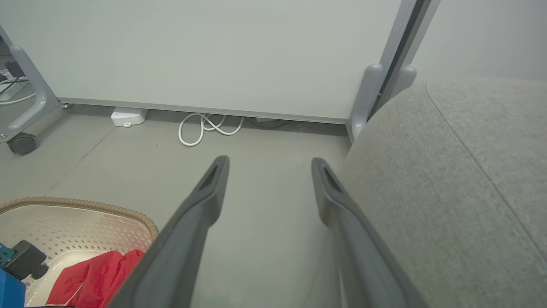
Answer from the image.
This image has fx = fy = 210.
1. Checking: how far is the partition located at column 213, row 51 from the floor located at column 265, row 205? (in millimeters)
Roughly 383 mm.
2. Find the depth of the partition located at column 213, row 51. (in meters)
Maybe 0.49 m.
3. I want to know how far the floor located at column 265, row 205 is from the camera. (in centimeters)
Maybe 48 cm.
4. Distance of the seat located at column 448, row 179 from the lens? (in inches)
Its depth is about 6 in.
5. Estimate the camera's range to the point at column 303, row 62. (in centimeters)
That's 49 cm.
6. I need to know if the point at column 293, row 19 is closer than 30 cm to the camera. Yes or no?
No
